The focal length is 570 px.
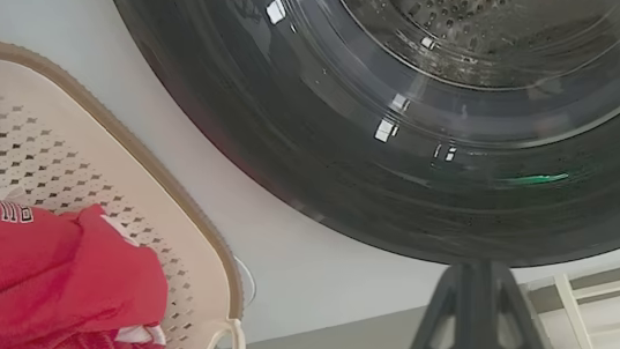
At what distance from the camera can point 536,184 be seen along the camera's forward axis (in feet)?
1.47

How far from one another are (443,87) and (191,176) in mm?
243

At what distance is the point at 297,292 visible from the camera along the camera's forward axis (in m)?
0.58

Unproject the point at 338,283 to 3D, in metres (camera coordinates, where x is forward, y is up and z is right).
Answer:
(0.560, -0.107, 0.028)

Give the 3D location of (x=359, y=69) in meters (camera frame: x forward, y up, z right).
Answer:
(0.474, 0.085, 0.041)

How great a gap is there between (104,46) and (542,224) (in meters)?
0.39

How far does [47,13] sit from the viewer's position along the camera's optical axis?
534 mm

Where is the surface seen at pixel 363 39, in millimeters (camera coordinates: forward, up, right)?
(469, 108, 43)

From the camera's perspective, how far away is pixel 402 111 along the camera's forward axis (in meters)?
0.48

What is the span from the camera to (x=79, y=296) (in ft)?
1.55

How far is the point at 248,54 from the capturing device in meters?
0.46

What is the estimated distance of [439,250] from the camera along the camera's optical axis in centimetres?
46.5

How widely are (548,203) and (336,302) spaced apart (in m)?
0.24

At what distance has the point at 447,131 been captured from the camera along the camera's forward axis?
47.7cm

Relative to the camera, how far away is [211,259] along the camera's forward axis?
58.0 cm

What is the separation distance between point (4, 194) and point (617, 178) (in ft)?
1.63

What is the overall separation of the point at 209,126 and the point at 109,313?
16.6cm

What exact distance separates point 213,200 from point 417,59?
23.1cm
